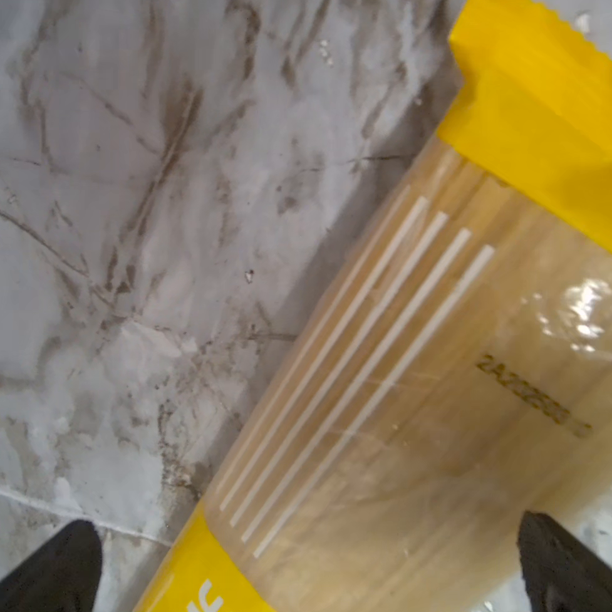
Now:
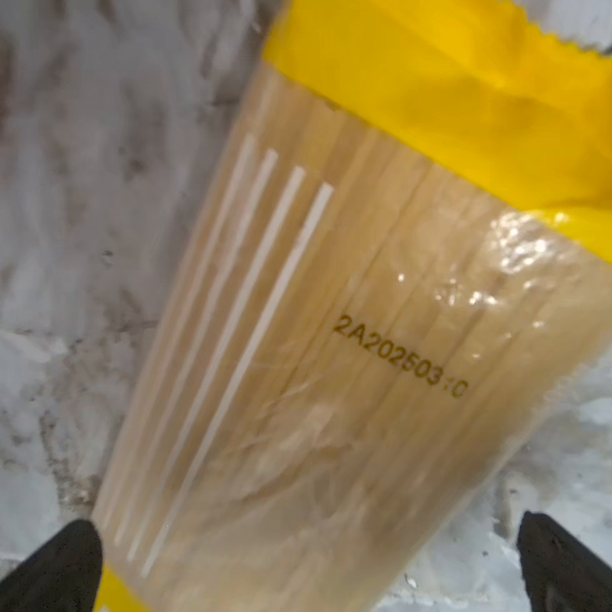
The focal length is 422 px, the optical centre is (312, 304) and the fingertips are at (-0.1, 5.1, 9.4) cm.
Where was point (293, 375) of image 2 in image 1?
[428, 398]
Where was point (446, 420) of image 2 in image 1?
[564, 457]
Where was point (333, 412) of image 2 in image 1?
[461, 435]
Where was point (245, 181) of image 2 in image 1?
[412, 234]
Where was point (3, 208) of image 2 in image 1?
[165, 224]
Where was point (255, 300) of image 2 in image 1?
[408, 332]
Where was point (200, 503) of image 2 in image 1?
[320, 498]
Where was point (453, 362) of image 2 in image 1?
[579, 407]
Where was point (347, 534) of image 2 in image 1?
[451, 545]
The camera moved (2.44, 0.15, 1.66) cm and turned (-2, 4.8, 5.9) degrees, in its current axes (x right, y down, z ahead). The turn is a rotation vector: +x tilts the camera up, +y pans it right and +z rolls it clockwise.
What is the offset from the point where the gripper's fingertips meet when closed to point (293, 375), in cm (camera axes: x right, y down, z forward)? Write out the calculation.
In image 1: (428, 398)
Lens distortion: small
With the camera's turn undone = (428, 398) rotated by (2, -4.8, -5.9) degrees = (398, 371)
Parallax in x = 398 − 293 = 105 px
Pixels from centre = 398 − 312 = 86 px
Depth = (focal length × move right − pixels from centre × move ahead) ÷ parallax = (422 × 2.44 − 86 × 1.66) ÷ 105 = (1029.68 − 142.76) ÷ 105 = 886.92 ÷ 105 = 8.4 cm
Right of the camera = (x − centre x) × depth ÷ focal length = (293 − 312) × 8.4 ÷ 422 = -0.4 cm
Down from the camera = (y − centre y) × depth ÷ focal length = (375 − 304) × 8.4 ÷ 422 = 1.4 cm
From the fingertips = (right, down, depth) − fingertips = (-0.4, 1.4, 8.4) − (-0.1, 5.1, 9.4) = (-0.3, -3.7, -1.0) cm
Between the fingers? no
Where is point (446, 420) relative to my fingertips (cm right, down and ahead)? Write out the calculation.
In image 1: (564, 457)
Lens distortion: small
With the camera's turn undone = (564, 457) rotated by (2, -4.8, -5.9) degrees = (529, 411)
Parallax in x = 529 − 446 = 83 px
Pixels from centre = 529 − 312 = 217 px
Depth = (focal length × move right − pixels from centre × move ahead) ÷ parallax = (422 × 2.44 − 217 × 1.66) ÷ 83 = (1029.68 − 360.22) ÷ 83 = 669.46 ÷ 83 = 8.1 cm
Right of the camera = (x − centre x) × depth ÷ focal length = (446 − 312) × 8.1 ÷ 422 = 2.6 cm
Down from the camera = (y − centre y) × depth ÷ focal length = (420 − 304) × 8.1 ÷ 422 = 2.2 cm
From the fingertips = (right, down, depth) − fingertips = (2.6, 2.2, 8.1) − (-0.1, 5.1, 9.4) = (2.7, -2.9, -1.3) cm
Between the fingers? no
